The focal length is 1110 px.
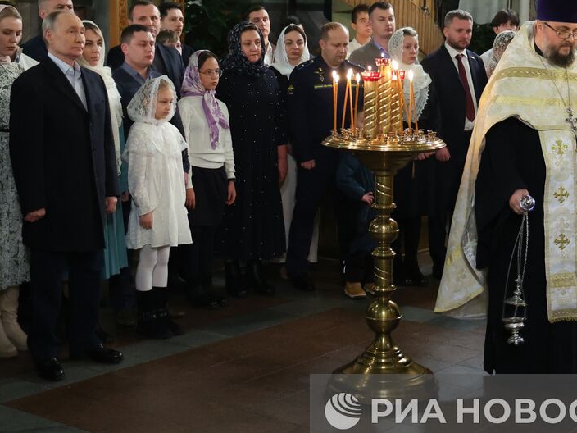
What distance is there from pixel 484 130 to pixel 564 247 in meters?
0.60

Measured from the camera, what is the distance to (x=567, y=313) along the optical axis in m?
4.71

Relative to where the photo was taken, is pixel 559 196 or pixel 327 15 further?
pixel 327 15

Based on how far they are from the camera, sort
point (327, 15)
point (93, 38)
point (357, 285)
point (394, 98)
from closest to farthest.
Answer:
point (394, 98) < point (93, 38) < point (357, 285) < point (327, 15)

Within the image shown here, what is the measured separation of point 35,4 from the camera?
10118 mm

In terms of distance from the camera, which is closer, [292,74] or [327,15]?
[292,74]

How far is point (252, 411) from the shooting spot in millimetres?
4841

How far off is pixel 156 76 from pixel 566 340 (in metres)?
2.62

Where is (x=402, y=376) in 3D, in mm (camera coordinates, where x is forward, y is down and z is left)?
(4945, 709, -506)

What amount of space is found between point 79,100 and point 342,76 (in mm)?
2055

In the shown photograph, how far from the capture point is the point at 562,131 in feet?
15.4

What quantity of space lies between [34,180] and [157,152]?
0.85m

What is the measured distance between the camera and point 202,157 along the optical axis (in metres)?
6.47

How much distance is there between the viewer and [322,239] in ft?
26.8

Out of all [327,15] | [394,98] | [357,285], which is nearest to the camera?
[394,98]

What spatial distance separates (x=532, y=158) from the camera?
4.74 meters

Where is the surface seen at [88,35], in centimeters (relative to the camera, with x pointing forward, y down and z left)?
(590, -97, 107)

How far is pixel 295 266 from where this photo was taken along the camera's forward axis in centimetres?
716

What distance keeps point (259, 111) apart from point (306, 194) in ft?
2.15

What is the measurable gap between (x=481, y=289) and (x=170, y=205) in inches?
72.1

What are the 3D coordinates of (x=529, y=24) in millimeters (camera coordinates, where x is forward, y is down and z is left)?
(4806, -842, -1055)

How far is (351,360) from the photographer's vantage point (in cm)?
555

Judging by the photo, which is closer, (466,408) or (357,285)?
(466,408)
